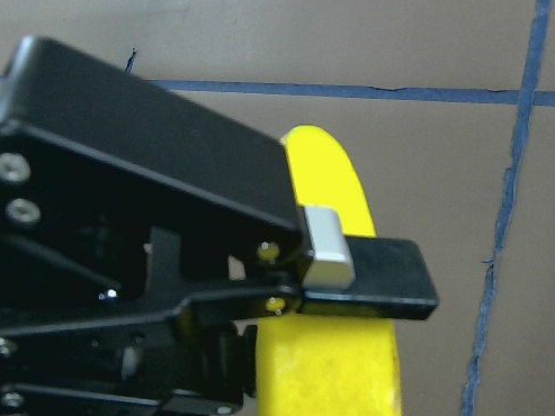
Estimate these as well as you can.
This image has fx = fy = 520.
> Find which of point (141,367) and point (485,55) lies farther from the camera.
point (485,55)
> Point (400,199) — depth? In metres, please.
0.374
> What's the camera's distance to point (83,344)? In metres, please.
0.108
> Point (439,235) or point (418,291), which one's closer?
point (418,291)
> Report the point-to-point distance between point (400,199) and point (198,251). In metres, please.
0.279
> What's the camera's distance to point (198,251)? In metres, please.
0.116
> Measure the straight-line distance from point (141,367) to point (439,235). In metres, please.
0.266
